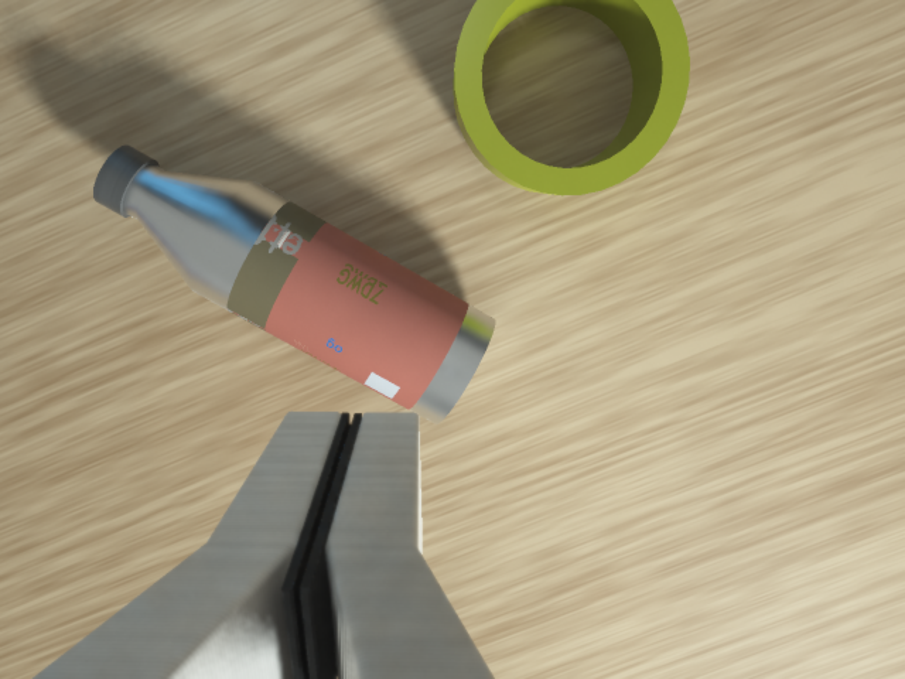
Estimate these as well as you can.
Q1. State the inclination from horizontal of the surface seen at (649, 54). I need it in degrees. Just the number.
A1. 90

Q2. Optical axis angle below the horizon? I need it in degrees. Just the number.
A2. 77

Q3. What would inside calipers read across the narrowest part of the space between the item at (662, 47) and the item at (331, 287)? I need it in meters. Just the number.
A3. 0.06

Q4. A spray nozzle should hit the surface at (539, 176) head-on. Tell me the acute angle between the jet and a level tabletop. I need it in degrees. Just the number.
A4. 90

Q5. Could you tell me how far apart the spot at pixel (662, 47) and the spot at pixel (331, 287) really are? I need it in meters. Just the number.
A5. 0.17

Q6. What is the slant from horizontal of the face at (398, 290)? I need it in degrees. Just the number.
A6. 48

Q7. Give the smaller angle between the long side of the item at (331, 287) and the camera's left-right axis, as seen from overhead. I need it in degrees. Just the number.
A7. 30

